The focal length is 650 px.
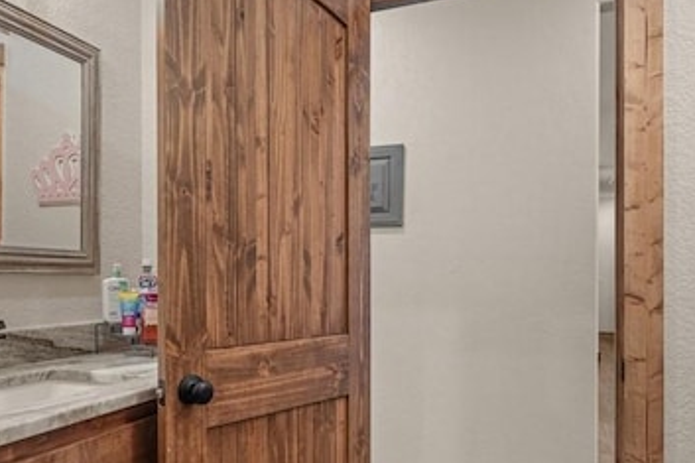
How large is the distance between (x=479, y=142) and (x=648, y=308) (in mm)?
1420

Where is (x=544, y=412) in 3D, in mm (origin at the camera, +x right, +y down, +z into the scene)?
(870, 809, 2902)

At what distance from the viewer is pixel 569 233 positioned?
291 cm

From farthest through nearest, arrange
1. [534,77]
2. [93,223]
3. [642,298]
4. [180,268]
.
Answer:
[534,77], [93,223], [642,298], [180,268]

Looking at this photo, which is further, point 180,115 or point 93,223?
point 93,223

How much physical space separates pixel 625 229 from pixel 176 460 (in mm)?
1339

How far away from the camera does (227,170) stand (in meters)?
1.56

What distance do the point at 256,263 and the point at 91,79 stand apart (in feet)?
3.54

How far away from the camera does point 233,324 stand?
61.1 inches

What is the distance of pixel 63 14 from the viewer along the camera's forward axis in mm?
2144

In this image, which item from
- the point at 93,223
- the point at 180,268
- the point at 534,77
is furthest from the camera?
the point at 534,77

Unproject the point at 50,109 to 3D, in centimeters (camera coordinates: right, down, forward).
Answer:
(-96, -39, 206)

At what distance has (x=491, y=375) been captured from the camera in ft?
9.82

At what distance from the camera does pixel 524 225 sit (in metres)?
2.98

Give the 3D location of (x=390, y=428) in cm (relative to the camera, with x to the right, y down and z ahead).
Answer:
(21, 97, 315)

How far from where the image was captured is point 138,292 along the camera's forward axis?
211 cm

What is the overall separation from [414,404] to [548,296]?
808mm

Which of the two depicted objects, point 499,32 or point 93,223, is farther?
point 499,32

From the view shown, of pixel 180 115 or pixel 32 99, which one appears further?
pixel 32 99

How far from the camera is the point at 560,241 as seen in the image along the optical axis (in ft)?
9.60

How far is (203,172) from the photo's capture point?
150 centimetres

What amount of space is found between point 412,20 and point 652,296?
1.89m

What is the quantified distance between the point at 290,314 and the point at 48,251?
86 centimetres
